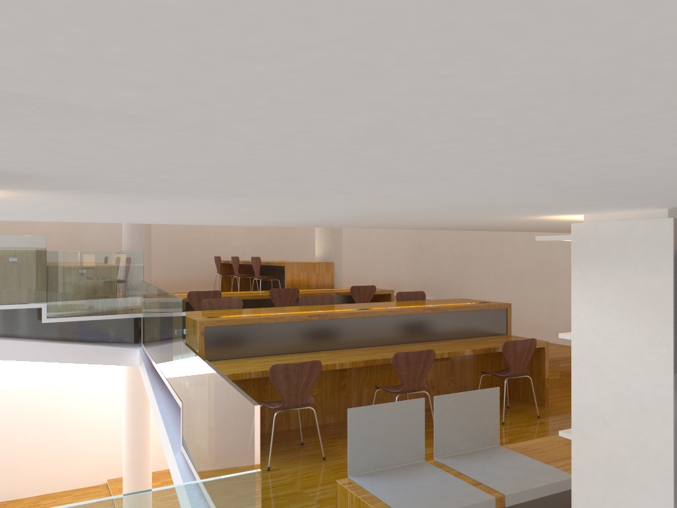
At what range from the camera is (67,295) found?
268 inches

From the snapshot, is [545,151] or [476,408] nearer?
[545,151]

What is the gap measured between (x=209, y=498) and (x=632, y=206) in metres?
1.94

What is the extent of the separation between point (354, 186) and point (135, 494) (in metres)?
1.79

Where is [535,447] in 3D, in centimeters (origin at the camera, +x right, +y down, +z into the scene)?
(111, 108, 329)

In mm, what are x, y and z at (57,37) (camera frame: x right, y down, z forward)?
(-163, -125, 339)

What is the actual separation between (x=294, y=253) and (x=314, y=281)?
153 inches

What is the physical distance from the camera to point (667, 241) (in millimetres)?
1639

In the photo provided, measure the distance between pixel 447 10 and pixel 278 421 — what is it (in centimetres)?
466

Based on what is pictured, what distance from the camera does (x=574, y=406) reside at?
1.92 m

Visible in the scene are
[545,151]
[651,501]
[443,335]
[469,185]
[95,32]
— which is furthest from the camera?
[443,335]

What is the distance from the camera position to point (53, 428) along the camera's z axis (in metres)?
10.1

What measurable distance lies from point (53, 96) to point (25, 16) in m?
0.17

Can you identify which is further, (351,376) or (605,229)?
(351,376)

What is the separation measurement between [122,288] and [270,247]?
5.02 metres

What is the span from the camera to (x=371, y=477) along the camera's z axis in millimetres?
2836

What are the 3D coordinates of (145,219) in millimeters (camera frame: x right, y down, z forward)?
(-702, -126, 2130)

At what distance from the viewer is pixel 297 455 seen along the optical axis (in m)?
4.14

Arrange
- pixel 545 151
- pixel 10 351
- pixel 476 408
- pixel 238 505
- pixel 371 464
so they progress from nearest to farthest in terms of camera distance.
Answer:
pixel 545 151, pixel 238 505, pixel 371 464, pixel 476 408, pixel 10 351

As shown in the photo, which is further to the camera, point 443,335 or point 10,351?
point 10,351

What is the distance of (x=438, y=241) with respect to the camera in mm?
9256

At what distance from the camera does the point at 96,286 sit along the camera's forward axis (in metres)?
6.98

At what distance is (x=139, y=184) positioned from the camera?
42.0 inches
